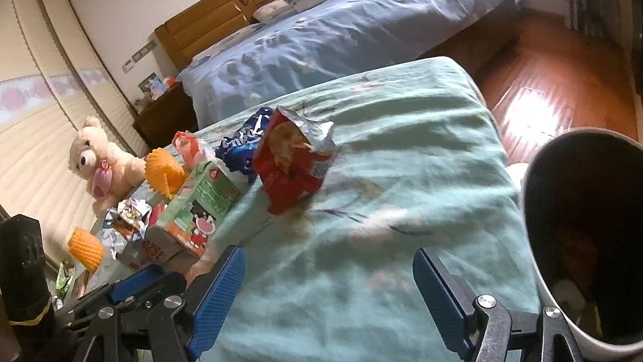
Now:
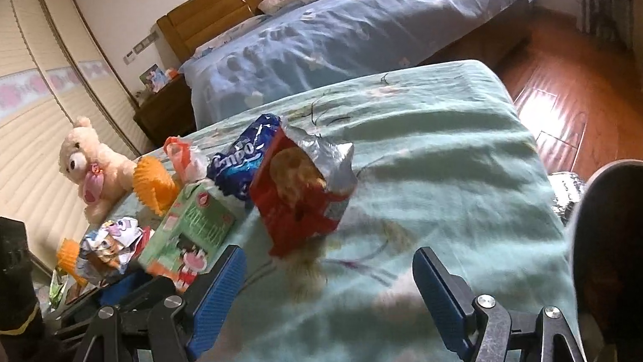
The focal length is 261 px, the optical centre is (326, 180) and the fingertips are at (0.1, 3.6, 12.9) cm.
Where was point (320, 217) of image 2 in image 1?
[308, 177]
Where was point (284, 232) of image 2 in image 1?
[279, 193]
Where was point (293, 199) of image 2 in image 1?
[287, 165]
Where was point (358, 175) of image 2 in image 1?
[339, 149]
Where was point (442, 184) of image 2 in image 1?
[406, 150]
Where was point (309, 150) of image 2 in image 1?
[298, 123]
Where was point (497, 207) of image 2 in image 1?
[449, 164]
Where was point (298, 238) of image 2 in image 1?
[291, 198]
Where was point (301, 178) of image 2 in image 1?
[293, 146]
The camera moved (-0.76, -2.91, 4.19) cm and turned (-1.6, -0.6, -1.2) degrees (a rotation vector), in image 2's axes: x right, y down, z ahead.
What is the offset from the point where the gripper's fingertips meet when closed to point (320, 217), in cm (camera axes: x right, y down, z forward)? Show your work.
In image 1: (308, 177)
Lens distortion: small
With the camera's turn undone = (308, 177) rotated by (1.6, 0.6, 1.2) degrees = (311, 169)
Parallax in y = 169 − 217 = -48 px
Pixels from centre = 169 − 180 = -11 px
Depth = (focal length × move down − pixels from centre × move ahead) / parallax = (261 × (-2.91) − (-11) × 4.19) / (-48) = (-759.51 − (-46.09)) / (-48) = -713.42 / (-48) = 14.9 cm
Right of the camera = (x − centre x) × depth / focal length = (320 − 326) × 14.9 / 261 = -0.3 cm
Down from the camera = (y − centre y) × depth / focal length = (217 − 180) × 14.9 / 261 = 2.1 cm
Offset = (right, down, depth) − fingertips = (-0.3, 2.1, 14.9) − (0.1, 3.6, 12.9) = (-0.4, -1.5, 2.0) cm
Is that point where the fingertips would close? no
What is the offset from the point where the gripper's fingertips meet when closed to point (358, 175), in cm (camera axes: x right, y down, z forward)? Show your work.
In image 1: (339, 149)
Lens distortion: small
With the camera's turn undone = (339, 149) rotated by (1.6, 0.6, 1.2) degrees = (343, 142)
Parallax in y = 142 − 175 = -33 px
Pixels from centre = 142 − 180 = -38 px
Depth = (focal length × move down − pixels from centre × move ahead) / parallax = (261 × (-2.91) − (-38) × 4.19) / (-33) = (-759.51 − (-159.22)) / (-33) = -600.29 / (-33) = 18.2 cm
Right of the camera = (x − centre x) × depth / focal length = (358 − 326) × 18.2 / 261 = 2.2 cm
Down from the camera = (y − centre y) × depth / focal length = (175 − 180) × 18.2 / 261 = -0.3 cm
Offset = (right, down, depth) − fingertips = (2.2, -0.3, 18.2) − (0.1, 3.6, 12.9) = (2.1, -3.9, 5.3) cm
Is that point where the fingertips would close? no
